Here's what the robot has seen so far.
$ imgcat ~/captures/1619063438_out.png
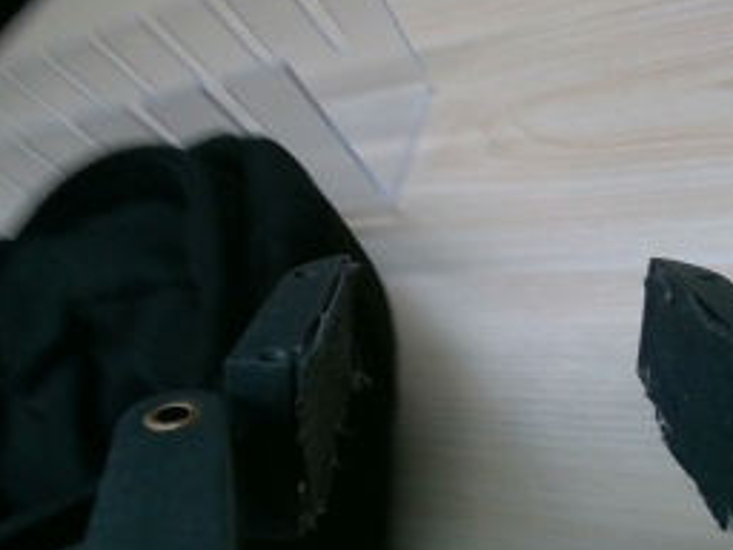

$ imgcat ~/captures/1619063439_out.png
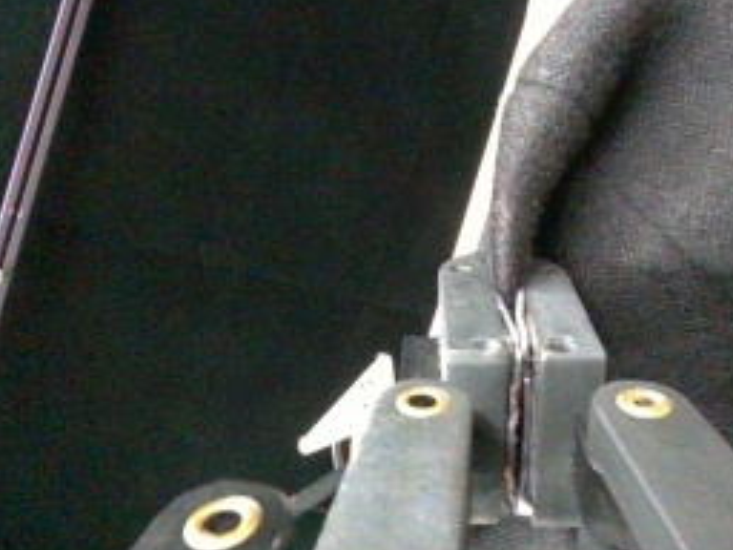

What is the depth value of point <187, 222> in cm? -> 117.4
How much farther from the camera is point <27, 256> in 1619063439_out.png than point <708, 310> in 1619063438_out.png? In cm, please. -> 102.4
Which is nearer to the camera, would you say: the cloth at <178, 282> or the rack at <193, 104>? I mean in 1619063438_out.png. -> cloth
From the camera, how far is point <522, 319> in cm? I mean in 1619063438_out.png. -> 17.9
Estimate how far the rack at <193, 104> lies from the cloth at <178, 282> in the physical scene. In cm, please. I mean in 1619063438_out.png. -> 7.4
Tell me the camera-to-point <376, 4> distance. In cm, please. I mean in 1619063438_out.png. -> 23.9
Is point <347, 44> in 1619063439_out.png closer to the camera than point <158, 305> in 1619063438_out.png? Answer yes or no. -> no
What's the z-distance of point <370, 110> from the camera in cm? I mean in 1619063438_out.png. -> 27.5
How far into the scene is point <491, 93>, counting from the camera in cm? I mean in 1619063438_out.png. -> 24.3
